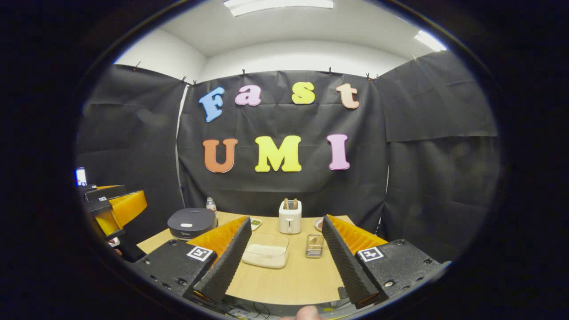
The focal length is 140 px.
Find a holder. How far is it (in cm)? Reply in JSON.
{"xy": [290, 217], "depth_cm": 71.7}
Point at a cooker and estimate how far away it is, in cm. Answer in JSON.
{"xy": [191, 222], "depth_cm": 44.6}
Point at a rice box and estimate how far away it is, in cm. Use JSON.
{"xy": [267, 255], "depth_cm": 44.2}
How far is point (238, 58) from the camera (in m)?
1.170
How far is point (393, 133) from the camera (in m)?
0.974
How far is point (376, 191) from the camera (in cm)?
105.9
